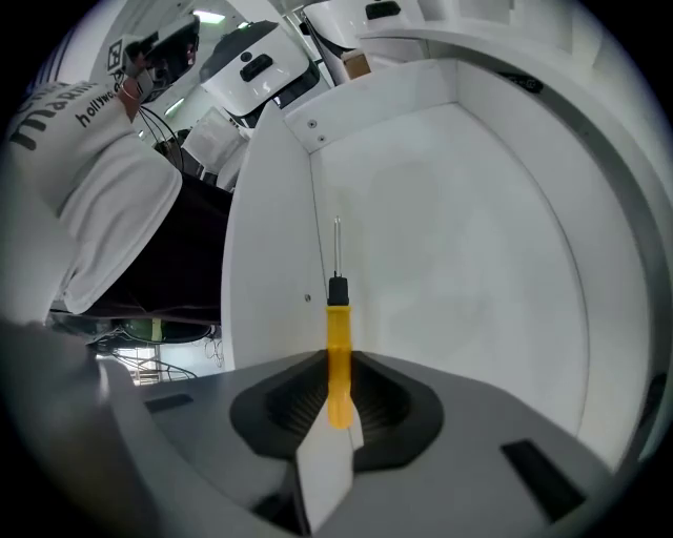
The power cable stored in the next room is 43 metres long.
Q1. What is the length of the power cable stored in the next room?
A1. 43 metres

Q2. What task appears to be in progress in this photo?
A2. A gripper appears to be holding a tool over a white container, either picking it up or placing it.

Q3. Estimate the camera's range to pixel (441,301). Measure in inches. Format: JSON
A3. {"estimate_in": 5.4}

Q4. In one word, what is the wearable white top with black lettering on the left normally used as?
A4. Clothing

Q5. How far from the screwdriver near (338,337) is pixel (344,290) (inches)? Format: JSON
A5. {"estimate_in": 1.3}

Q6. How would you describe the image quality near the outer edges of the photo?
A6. The outer edges are dark and show strong fisheye distortion.

